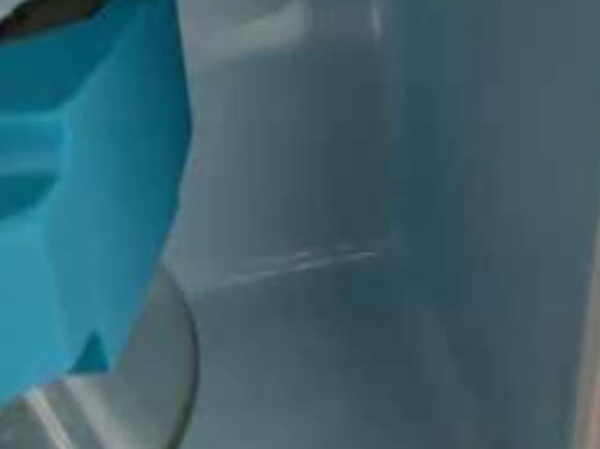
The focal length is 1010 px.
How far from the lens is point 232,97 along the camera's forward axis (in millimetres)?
286

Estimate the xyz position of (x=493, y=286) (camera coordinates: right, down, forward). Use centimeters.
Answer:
(4.6, 1.5, 24.1)

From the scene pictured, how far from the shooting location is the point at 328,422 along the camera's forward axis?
274 mm

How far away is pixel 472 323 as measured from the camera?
261 mm

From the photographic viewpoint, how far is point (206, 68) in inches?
11.04

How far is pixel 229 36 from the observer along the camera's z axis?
0.276 metres

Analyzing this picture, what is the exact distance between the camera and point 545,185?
0.665 feet

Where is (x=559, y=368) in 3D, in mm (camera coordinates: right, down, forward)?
(54, 30, 212)

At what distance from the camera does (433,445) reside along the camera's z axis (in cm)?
26.5

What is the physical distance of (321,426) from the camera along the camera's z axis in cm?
27.3

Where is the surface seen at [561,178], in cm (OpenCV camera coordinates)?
(5.1, -0.9, 19.5)

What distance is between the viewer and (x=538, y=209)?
207mm
